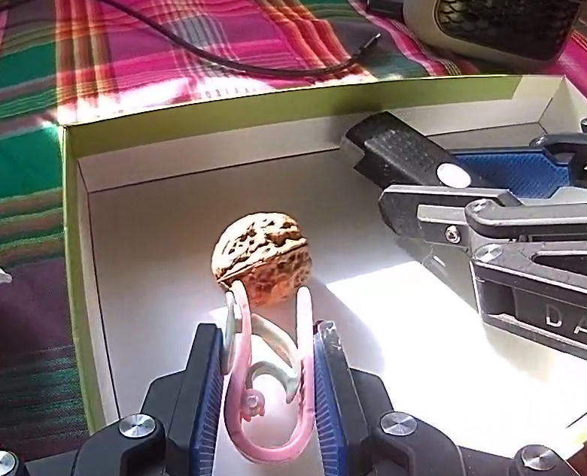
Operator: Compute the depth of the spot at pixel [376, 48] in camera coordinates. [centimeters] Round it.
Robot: 26 cm.
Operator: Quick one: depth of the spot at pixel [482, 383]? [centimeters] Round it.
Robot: 14 cm.
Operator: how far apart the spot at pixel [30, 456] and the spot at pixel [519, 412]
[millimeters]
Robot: 157 mm.
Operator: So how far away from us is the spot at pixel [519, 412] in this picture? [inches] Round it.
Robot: 5 in.
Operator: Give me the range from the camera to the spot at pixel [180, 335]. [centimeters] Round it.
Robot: 14 cm.
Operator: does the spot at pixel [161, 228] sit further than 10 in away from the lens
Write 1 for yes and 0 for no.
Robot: 0
